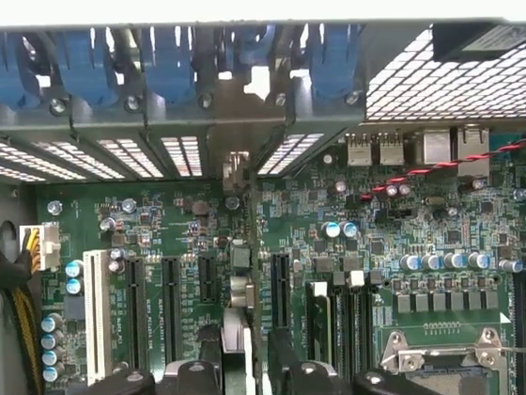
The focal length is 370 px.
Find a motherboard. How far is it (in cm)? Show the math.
Location: (416, 259)
Edges: (42, 303), (518, 281)
Span in pixels = sqrt((518 - 42)**2 + (303 - 281)**2) = 477 px
Real span ~ 27.6 cm
Depth = focal length * real span / span in pixels = 370 * 27.6 / 477 = 21.4 cm
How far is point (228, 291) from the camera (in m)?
0.209
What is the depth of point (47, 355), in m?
0.200
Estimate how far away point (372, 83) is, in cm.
12.9
